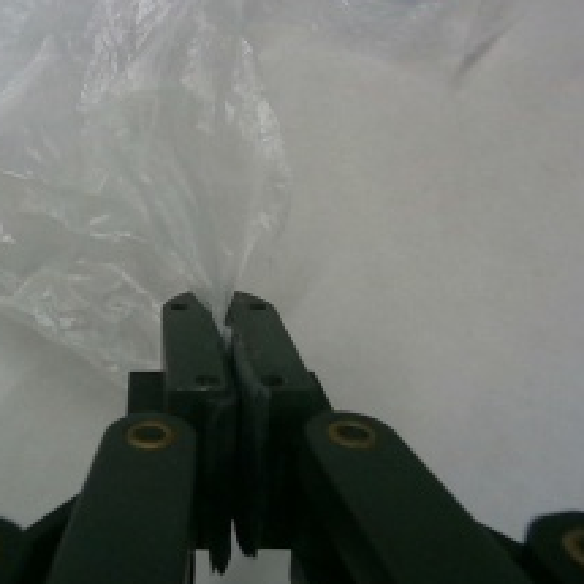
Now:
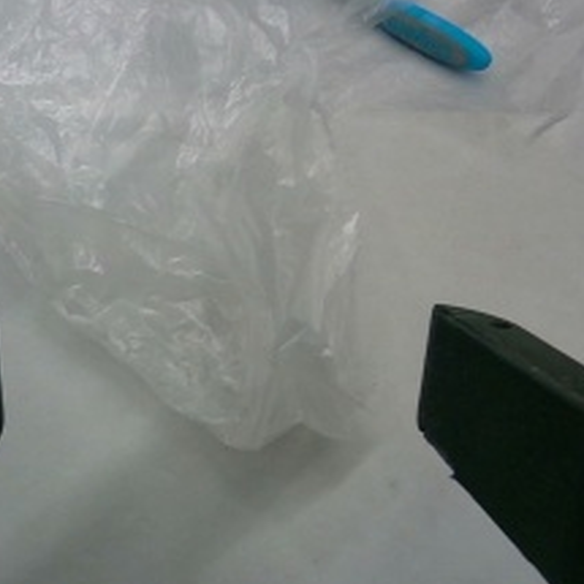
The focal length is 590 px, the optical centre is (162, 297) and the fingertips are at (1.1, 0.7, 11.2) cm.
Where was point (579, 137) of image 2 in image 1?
[524, 55]
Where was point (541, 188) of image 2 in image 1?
[486, 120]
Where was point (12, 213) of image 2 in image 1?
out of view
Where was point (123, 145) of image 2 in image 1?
[12, 81]
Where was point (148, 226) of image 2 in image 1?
[51, 178]
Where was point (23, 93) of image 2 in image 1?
out of view
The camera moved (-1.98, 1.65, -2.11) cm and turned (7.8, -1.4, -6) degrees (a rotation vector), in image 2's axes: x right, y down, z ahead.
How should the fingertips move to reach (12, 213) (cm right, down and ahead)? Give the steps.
Match in image 1: out of view, so can't triangulate
Estimated depth ≈ 17.6 cm
Right of the camera = (x - centre x) · depth / focal length = (12 - 162) · 17.6 / 590 = -4.5 cm
Down from the camera = (y - centre y) · depth / focal length = (213 - 297) · 17.6 / 590 = -2.5 cm
Offset = (right, down, depth) - fingertips = (-4.5, -2.5, 17.6) - (1.1, 0.7, 11.2) = (-5.6, -3.2, 6.4) cm
Between the fingers? no
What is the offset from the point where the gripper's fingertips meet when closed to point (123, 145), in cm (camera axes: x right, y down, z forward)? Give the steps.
Match in image 1: (12, 81)
Lens distortion: small
Corrected for the turn = (12, 81) rotated by (-7.8, 1.4, 6) degrees = (51, 156)
Shift in x = 51 - 123 = -72 px
Pixels from centre = 51 - 162 = -111 px
Depth = (focal length · move right - pixels from centre · move ahead) / shift = (590 · (-1.98) - (-111) · (-2.11)) / (-72) = (-1168.2 - 234.21) / (-72) = -1402.41 / (-72) = 19.5 cm
Right of the camera = (x - centre x) · depth / focal length = (123 - 162) · 19.5 / 590 = -1.3 cm
Down from the camera = (y - centre y) · depth / focal length = (145 - 297) · 19.5 / 590 = -5.0 cm
Offset = (right, down, depth) - fingertips = (-1.3, -5.0, 19.5) - (1.1, 0.7, 11.2) = (-2.4, -5.7, 8.3) cm
Between the fingers? no
